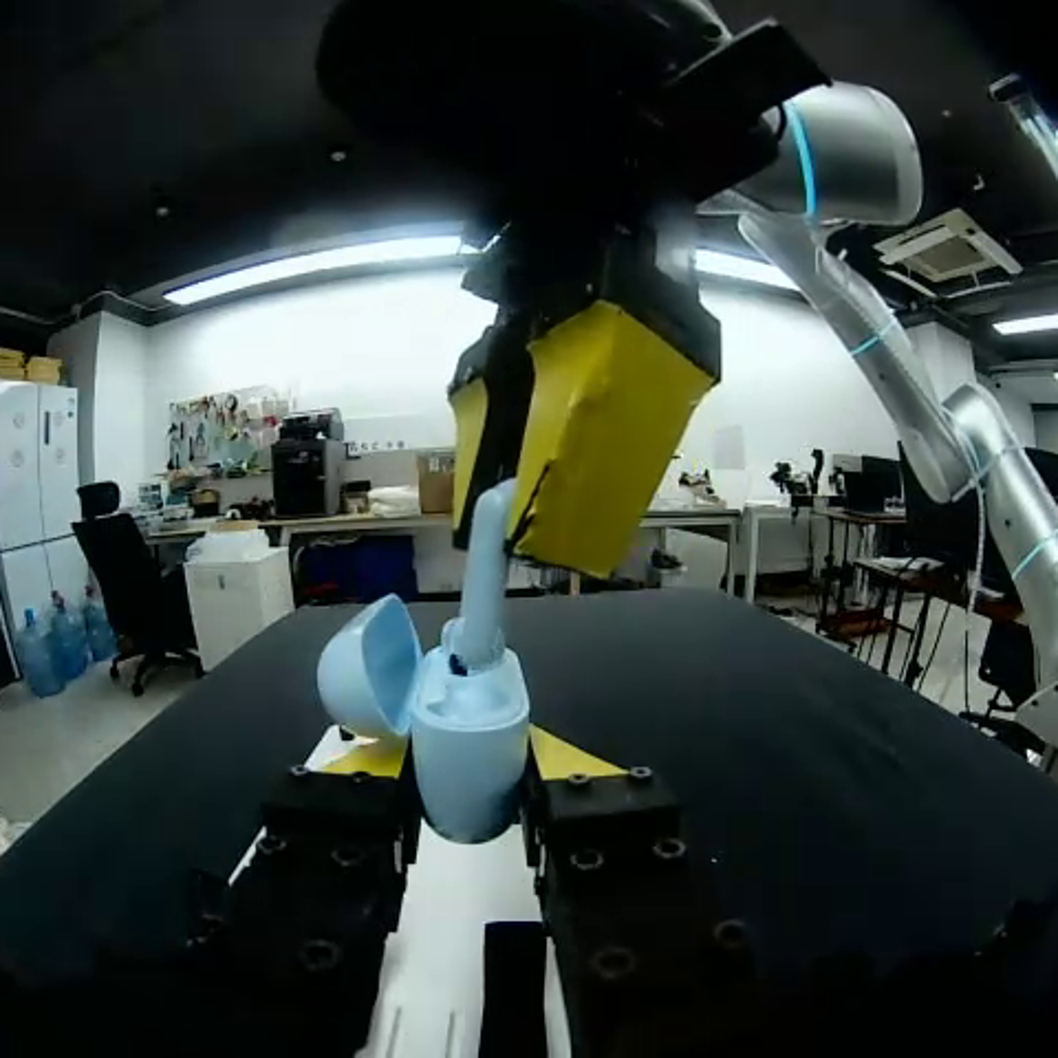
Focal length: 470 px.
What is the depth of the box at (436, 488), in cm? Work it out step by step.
Actual size ~ 32.3 cm
Opposite edges: (436, 452), (436, 512)
Apparent size = 512 - 452 = 60 px
Distance = focal length * actual size / apparent size = 470 * 32.3 / 60 = 253.0 cm
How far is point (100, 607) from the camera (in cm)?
225.3
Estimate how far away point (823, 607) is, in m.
2.233
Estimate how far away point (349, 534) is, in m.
2.939
